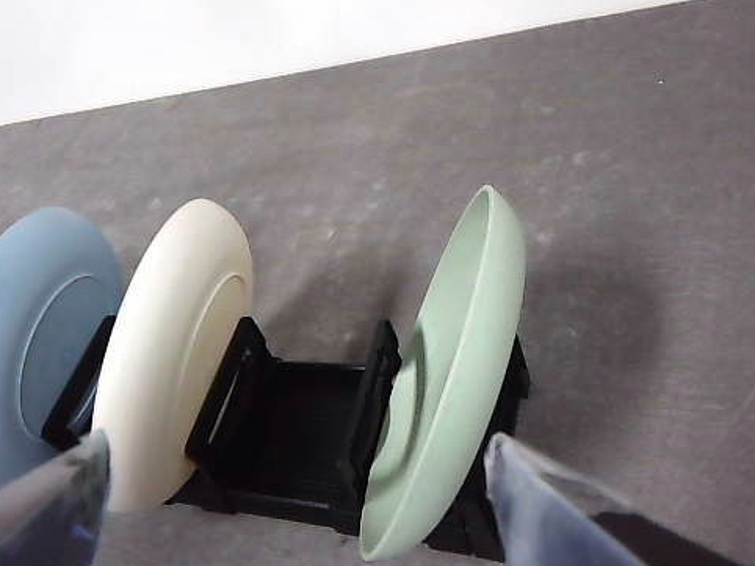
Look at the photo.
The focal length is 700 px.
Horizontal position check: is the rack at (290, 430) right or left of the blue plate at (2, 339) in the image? right
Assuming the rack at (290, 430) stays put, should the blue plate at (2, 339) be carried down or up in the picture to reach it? down
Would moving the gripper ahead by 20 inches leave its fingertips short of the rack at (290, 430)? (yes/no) no
